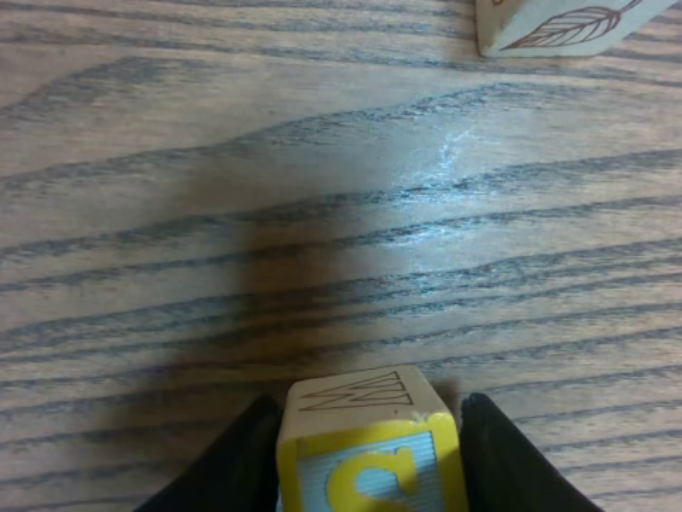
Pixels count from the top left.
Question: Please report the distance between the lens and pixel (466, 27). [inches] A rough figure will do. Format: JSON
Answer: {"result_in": 4}

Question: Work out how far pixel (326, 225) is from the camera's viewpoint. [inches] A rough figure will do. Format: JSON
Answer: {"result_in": 4}

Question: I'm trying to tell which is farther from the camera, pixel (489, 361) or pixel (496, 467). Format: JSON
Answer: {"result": "pixel (489, 361)"}

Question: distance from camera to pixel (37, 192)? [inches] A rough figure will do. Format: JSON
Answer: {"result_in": 4}

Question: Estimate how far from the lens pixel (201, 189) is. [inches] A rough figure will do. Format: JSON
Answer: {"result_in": 4}

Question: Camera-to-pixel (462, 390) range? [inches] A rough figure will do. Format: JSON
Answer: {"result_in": 4}

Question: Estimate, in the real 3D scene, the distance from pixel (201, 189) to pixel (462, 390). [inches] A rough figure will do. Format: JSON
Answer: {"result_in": 3}

